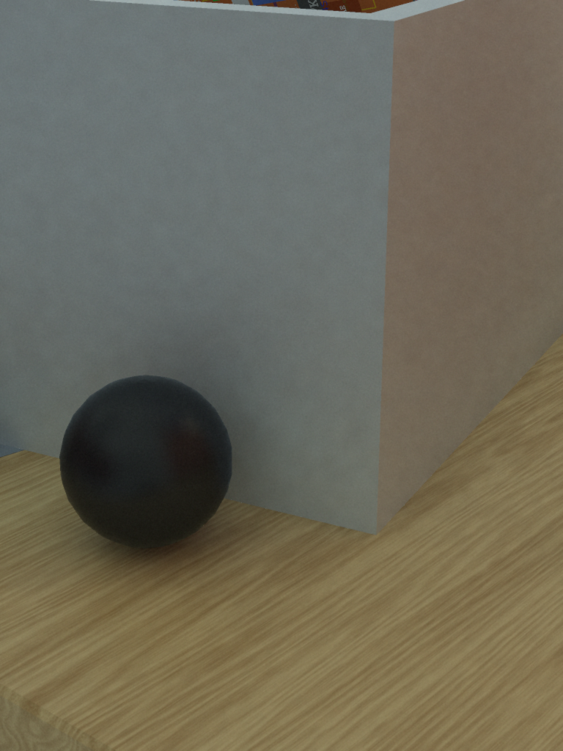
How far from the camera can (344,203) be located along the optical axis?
16.64 inches

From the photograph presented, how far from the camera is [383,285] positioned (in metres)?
0.426

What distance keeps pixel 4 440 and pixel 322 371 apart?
14.5 centimetres

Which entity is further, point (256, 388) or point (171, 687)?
point (256, 388)

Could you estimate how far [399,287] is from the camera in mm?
438

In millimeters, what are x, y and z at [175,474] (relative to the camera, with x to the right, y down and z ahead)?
(-33, 31, 421)

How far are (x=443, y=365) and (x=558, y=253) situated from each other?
0.483 feet

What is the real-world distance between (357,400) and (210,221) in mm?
76

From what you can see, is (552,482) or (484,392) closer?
(552,482)

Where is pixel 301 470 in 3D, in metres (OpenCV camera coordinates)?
(0.007, 0.033, 0.464)

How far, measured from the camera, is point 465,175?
477mm

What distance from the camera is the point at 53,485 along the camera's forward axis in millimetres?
493

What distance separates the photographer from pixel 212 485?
431 mm

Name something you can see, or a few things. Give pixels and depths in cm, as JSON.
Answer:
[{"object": "ball", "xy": [146, 461], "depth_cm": 41.9}]

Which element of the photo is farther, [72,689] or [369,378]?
[369,378]

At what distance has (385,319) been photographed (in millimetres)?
432

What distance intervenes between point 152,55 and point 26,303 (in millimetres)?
110

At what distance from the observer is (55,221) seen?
18.78 inches
